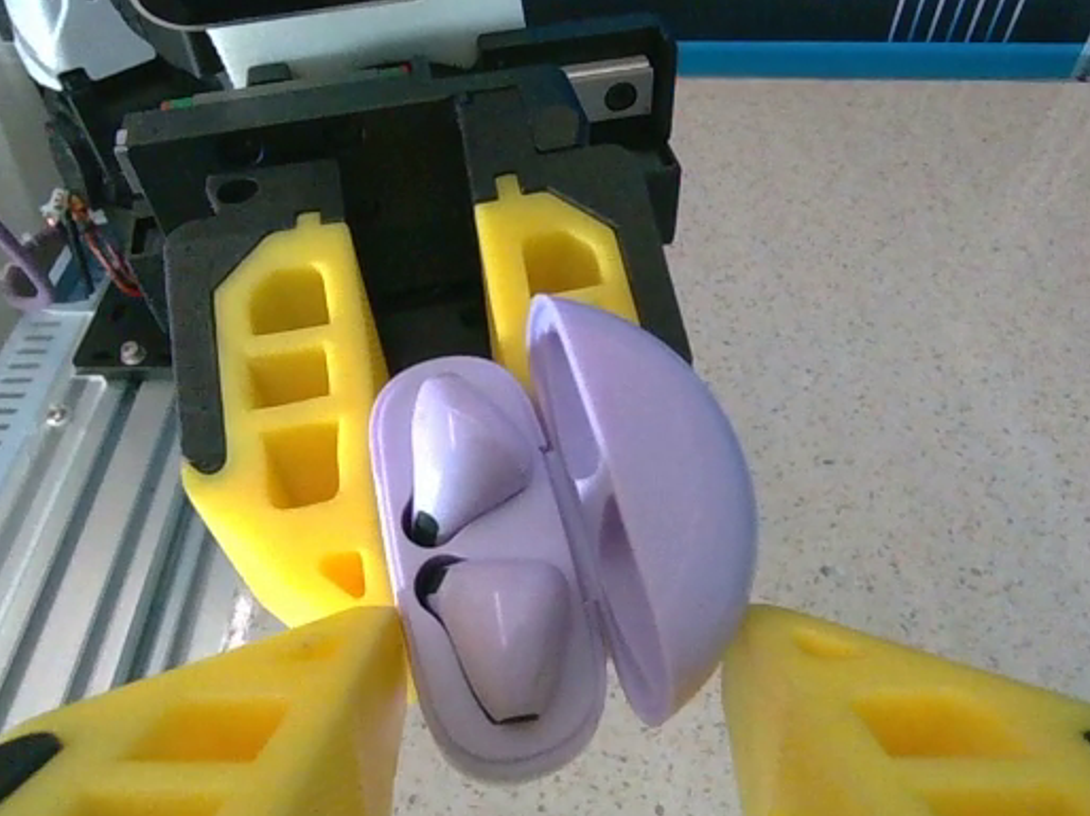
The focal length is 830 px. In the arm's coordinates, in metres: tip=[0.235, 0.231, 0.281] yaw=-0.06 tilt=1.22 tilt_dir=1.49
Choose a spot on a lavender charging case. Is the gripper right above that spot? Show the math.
Lavender charging case: at (639, 499)
Going straight down, the gripper lands at: (562, 647)
Error right in the picture: about 0.007 m
Error up in the picture: about 0.006 m
Picture right, in the arm's axes = (cos(yaw), sin(yaw)) = (cos(-0.06), sin(-0.06)) = (0.998, -0.060)
Picture up, in the arm's axes = (-sin(yaw), cos(yaw)) = (0.060, 0.998)
Move = error right * picture right + error up * picture up = 0.007 * (0.998, -0.060) + 0.006 * (0.060, 0.998) = (0.007, 0.006) m
Goal = tip + move = (0.235, 0.231) + (0.007, 0.006) = (0.242, 0.237) m
Distance to move = sqrt(0.007^2 + 0.006^2) = 0.009 m
Lined up (within 0.02 m)? 0.009 < 0.02, so yes
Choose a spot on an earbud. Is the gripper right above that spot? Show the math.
Earbud: at (473, 458)
Going straight down, the gripper lands at: (562, 647)
Error right in the picture: about -0.010 m
Error up in the picture: about 0.014 m
Picture right, in the arm's axes = (cos(yaw), sin(yaw)) = (cos(-0.06), sin(-0.06)) = (0.998, -0.060)
Picture up, in the arm's axes = (-sin(yaw), cos(yaw)) = (0.060, 0.998)
Move = error right * picture right + error up * picture up = -0.010 * (0.998, -0.060) + 0.014 * (0.060, 0.998) = (-0.009, 0.015) m
Goal = tip + move = (0.235, 0.231) + (-0.009, 0.015) = (0.226, 0.246) m
Distance to move = sqrt((-0.009)^2 + 0.015^2) = 0.017 m
Lined up (within 0.02 m)? 0.017 < 0.02, so yes
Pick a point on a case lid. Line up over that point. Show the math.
Case lid: at (639, 431)
Going straight down, the gripper lands at: (562, 647)
Error right in the picture: about 0.007 m
Error up in the picture: about 0.012 m
Picture right, in the arm's axes = (cos(yaw), sin(yaw)) = (cos(-0.06), sin(-0.06)) = (0.998, -0.060)
Picture up, in the arm's axes = (-sin(yaw), cos(yaw)) = (0.060, 0.998)
Move = error right * picture right + error up * picture up = 0.007 * (0.998, -0.060) + 0.012 * (0.060, 0.998) = (0.008, 0.012) m
Goal = tip + move = (0.235, 0.231) + (0.008, 0.012) = (0.243, 0.243) m
Distance to move = sqrt(0.008^2 + 0.012^2) = 0.014 m
Lined up to begin with (within 0.02 m)? 0.014 < 0.02, so yes
